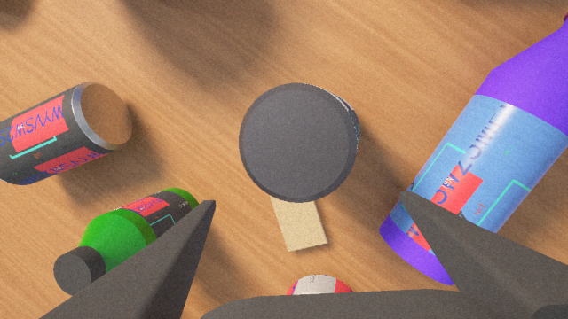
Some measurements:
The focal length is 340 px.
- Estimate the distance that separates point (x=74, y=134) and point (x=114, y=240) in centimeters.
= 10.5
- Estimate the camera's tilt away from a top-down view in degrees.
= 16
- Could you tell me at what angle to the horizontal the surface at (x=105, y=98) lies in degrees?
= 90
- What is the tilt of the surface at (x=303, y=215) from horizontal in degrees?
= 0
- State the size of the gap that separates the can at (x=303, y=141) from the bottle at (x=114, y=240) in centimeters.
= 10.9
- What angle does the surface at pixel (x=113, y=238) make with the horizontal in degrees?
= 57
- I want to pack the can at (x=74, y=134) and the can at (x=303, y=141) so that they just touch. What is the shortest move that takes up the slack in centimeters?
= 14.8
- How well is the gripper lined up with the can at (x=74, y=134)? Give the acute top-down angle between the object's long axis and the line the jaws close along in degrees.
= 17
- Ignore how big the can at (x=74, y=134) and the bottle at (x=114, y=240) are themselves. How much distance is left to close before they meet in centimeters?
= 5.0
